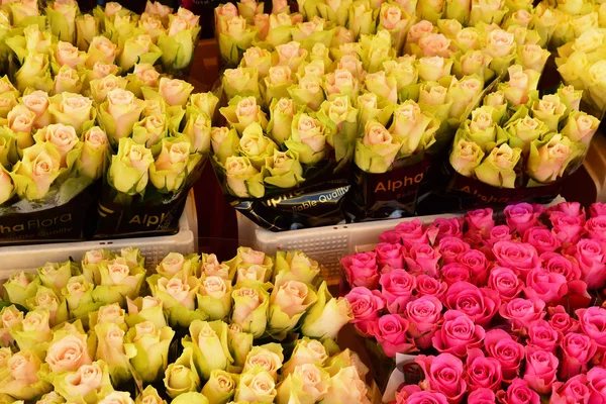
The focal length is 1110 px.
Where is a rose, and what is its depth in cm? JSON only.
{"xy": [326, 315], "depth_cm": 107.1}
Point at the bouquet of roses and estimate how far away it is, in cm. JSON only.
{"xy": [521, 140], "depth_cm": 119.5}
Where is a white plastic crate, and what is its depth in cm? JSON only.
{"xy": [325, 239], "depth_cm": 123.5}
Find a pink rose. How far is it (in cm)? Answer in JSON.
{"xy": [473, 301], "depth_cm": 108.7}
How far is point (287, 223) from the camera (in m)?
1.221
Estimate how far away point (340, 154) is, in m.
1.177
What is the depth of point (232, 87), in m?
1.253
